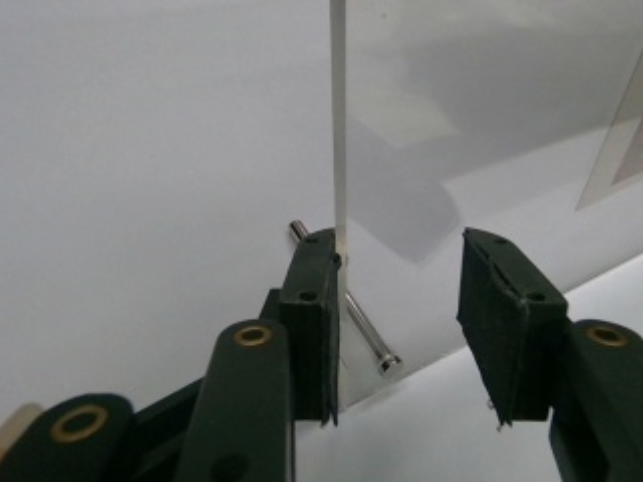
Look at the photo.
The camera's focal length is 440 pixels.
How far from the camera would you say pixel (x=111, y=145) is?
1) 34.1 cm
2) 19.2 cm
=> 2)
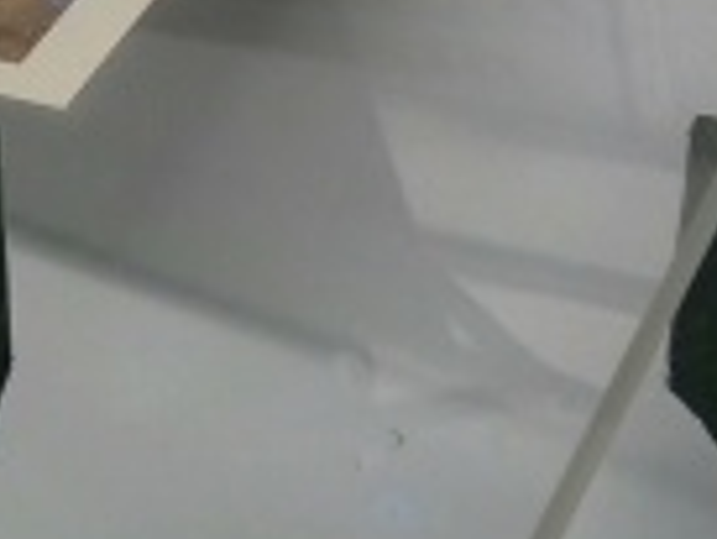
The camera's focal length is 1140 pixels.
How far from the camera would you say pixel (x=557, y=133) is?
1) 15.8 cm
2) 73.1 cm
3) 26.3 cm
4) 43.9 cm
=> 1)
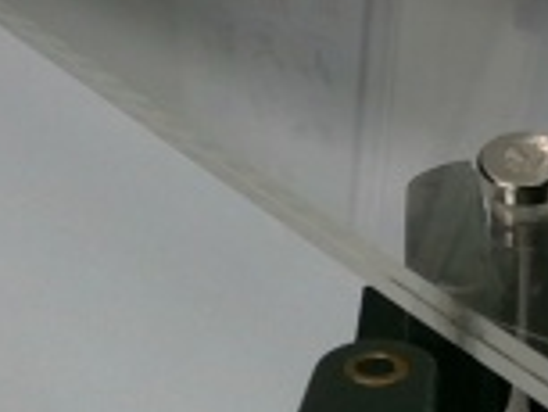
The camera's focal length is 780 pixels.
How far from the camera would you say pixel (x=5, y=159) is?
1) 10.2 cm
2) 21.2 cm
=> 2)
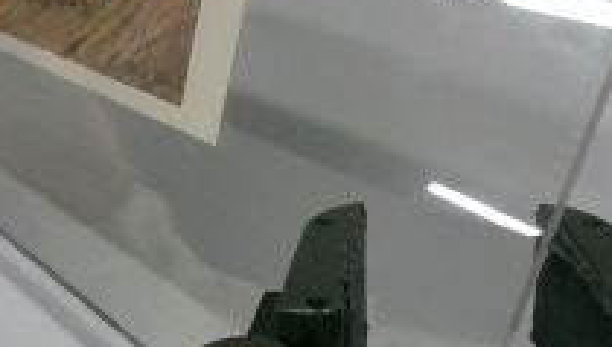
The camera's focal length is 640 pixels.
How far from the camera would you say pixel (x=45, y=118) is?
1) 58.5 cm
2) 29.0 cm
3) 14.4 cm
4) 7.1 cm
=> 2)
